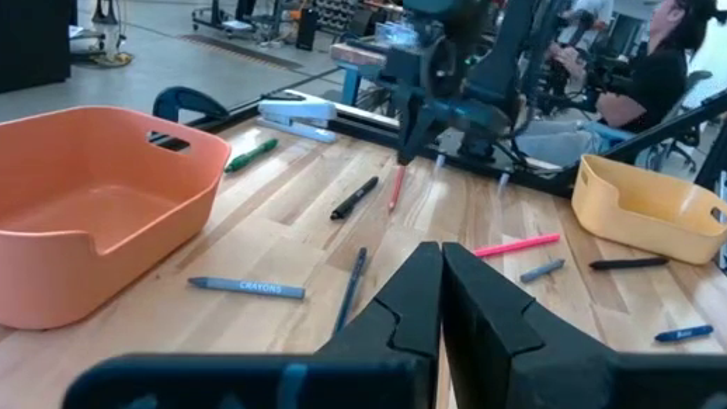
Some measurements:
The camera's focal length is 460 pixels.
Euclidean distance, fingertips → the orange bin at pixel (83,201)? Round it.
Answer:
42cm
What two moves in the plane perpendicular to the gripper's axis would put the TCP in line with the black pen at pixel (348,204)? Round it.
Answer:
left: 8cm, down: 14cm
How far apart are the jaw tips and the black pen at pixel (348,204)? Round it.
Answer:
42cm
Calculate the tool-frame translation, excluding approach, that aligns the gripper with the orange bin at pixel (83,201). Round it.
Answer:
left: 30cm, down: 9cm
